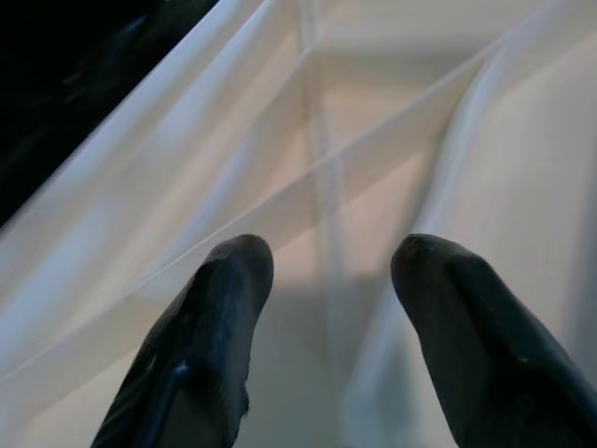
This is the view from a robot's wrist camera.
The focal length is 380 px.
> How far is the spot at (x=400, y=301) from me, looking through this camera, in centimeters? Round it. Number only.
10
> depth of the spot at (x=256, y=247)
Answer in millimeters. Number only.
91
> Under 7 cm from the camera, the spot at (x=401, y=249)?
no
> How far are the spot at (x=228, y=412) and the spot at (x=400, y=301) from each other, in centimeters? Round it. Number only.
5
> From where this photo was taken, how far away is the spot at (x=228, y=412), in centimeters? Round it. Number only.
6
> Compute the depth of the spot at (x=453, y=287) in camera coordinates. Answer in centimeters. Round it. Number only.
7
